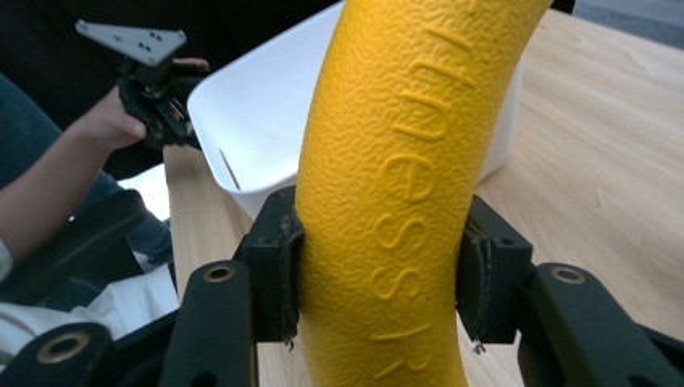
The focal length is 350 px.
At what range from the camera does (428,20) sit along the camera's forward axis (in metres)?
0.06

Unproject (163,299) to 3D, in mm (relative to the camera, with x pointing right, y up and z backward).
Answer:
(-228, -136, -447)

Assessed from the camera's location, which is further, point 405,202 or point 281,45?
point 281,45

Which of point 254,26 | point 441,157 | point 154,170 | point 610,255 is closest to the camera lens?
point 441,157

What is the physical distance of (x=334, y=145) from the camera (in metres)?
0.07

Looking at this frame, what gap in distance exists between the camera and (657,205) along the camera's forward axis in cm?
28.1

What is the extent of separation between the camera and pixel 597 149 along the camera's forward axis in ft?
1.08

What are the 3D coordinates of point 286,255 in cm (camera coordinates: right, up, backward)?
(-1.1, -1.3, -7.3)

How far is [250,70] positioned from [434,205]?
12.69 inches

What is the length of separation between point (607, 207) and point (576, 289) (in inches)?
11.50

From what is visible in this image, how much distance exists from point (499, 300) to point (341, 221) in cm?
3.7

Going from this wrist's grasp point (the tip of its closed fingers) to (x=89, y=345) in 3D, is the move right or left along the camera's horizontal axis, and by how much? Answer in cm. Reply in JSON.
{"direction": "left", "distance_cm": 4.8}

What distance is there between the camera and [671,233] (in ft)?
0.87

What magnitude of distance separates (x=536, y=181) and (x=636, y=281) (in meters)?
0.11

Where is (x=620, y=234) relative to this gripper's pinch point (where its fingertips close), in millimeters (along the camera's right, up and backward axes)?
(212, -26, -163)

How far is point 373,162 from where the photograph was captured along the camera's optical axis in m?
0.07

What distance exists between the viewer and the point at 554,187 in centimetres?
31.9

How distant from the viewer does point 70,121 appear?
119.3cm

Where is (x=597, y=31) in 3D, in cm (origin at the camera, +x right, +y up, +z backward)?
(31.8, 20.1, -43.2)

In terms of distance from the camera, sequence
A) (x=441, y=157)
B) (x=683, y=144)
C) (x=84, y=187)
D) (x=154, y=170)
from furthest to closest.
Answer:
(x=154, y=170) → (x=84, y=187) → (x=683, y=144) → (x=441, y=157)

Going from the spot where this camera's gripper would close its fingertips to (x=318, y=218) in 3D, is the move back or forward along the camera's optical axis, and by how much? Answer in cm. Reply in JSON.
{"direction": "back", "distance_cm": 3.6}

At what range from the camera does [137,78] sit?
0.36 metres

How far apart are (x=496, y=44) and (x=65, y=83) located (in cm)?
143.4

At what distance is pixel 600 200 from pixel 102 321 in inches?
22.65

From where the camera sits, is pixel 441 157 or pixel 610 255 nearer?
pixel 441 157

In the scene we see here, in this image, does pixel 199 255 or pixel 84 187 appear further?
pixel 84 187

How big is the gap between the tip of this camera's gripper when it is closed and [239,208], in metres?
0.34
